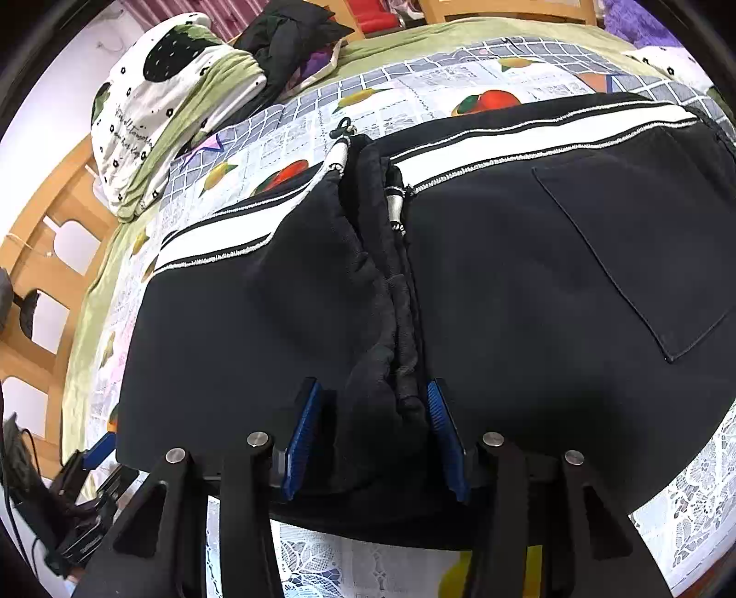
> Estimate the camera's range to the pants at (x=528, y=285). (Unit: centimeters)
~11.7 cm.
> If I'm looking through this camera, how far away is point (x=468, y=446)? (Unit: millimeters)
~74 mm.
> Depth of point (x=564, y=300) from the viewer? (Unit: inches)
~4.3 in.
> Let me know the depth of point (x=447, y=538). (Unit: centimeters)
~8.8 cm.
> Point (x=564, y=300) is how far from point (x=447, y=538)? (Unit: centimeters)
~11.7 cm.
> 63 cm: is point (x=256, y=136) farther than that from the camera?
No.
